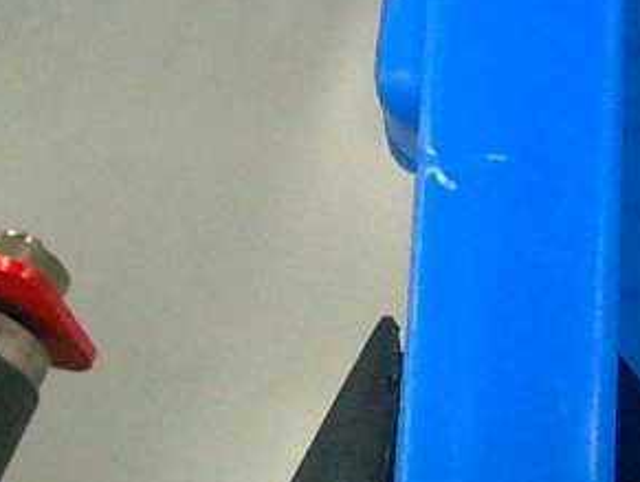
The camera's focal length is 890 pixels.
**Question:** How far from the camera would you say the surface at (539, 144) is? Report lengths in centimetres. No need to be exact. Don't use digits.
**Answer:** seven centimetres

**Question:** How far does the surface at (586, 351) lie from the point of view of this shot? Report lengths in centimetres. No need to be exact. Don't use digits.
**Answer:** six centimetres

**Question:** Give me the depth of the surface at (447, 181). Report lengths in centimetres. No need to be exact. Don't use digits.
**Answer:** seven centimetres

**Question:** I'd like to know the distance between the surface at (546, 108) and the surface at (447, 181). Report lengths in centimetres. No need to be exact. Don't use digits.
**Answer:** one centimetre

**Question:** So how far away from us is the surface at (531, 249) in this picture? Report lengths in centimetres. No need to be exact. Don't use digits.
**Answer:** seven centimetres

